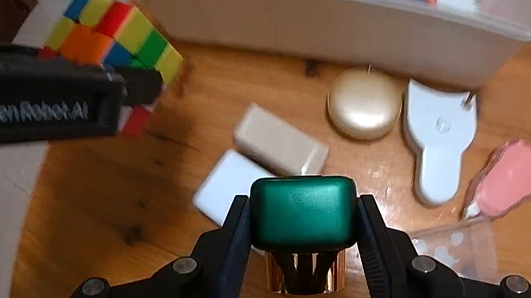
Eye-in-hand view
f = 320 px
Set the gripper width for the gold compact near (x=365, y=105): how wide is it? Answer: 2.1 in
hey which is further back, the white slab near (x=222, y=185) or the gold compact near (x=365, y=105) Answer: the gold compact
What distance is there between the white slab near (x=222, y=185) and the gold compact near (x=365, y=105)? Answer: 4.3 in
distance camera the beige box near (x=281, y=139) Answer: 7.4 in
